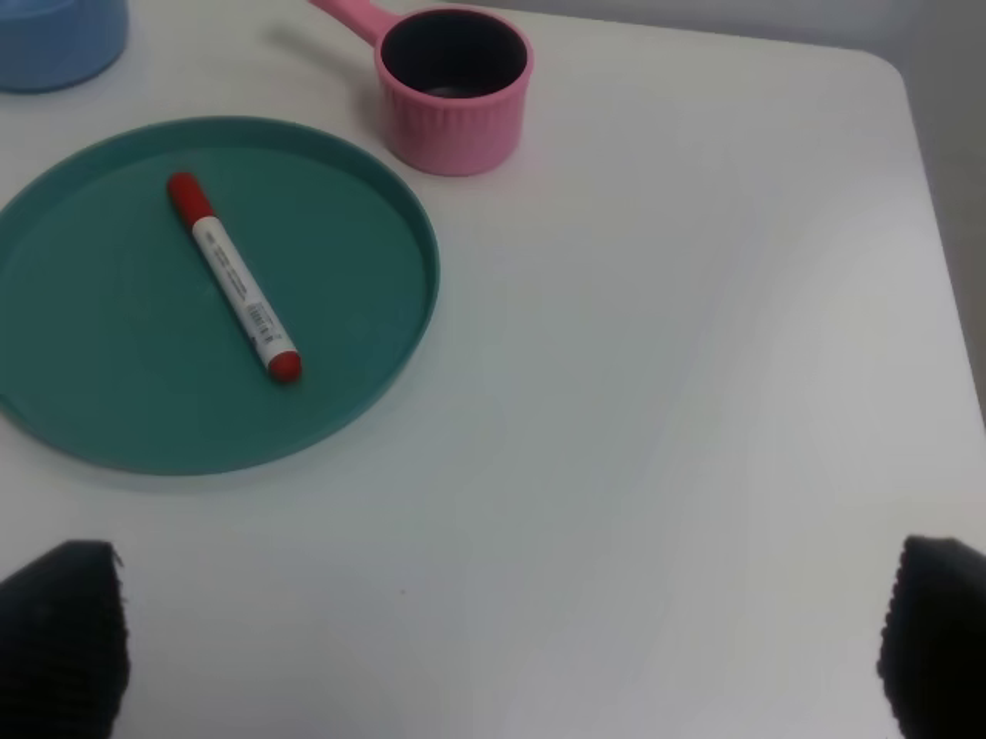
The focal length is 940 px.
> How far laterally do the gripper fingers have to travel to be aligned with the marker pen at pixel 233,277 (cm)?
left by 12.3
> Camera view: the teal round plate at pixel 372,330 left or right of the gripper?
left
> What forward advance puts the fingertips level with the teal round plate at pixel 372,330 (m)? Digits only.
0.351
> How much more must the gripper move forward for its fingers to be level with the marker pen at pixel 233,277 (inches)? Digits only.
14.0
